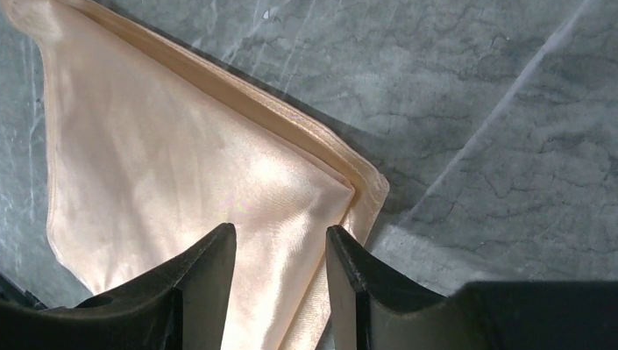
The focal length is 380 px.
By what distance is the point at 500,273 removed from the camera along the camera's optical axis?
0.465 feet

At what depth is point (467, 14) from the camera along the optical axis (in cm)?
12.5

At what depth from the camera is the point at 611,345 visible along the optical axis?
0.102ft

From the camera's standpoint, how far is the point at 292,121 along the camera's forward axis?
171mm

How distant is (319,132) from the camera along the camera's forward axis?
165mm

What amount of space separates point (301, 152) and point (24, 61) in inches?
10.29

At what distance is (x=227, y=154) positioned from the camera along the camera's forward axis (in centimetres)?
19.3

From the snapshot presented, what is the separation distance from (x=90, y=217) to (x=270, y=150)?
20.2 cm

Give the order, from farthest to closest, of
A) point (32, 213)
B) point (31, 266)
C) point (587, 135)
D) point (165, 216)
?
point (31, 266) > point (32, 213) > point (165, 216) > point (587, 135)

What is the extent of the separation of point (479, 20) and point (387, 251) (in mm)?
94

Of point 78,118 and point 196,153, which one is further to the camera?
point 78,118

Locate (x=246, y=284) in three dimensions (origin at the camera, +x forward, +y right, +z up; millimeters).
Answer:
(207, -34, -60)

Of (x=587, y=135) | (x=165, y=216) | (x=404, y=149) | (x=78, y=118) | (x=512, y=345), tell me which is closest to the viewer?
(x=512, y=345)

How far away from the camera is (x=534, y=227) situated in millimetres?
132

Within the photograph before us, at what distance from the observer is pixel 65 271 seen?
361 mm

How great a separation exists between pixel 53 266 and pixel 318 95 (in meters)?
0.36

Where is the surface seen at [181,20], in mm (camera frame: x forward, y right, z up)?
(191, -65, 78)

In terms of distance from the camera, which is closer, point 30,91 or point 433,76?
point 433,76

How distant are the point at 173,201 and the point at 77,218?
0.13 metres

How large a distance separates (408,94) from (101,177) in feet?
0.75

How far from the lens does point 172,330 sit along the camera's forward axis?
7.3cm

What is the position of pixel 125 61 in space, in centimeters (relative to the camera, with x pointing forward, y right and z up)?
(21.1, -10.3, 6.4)
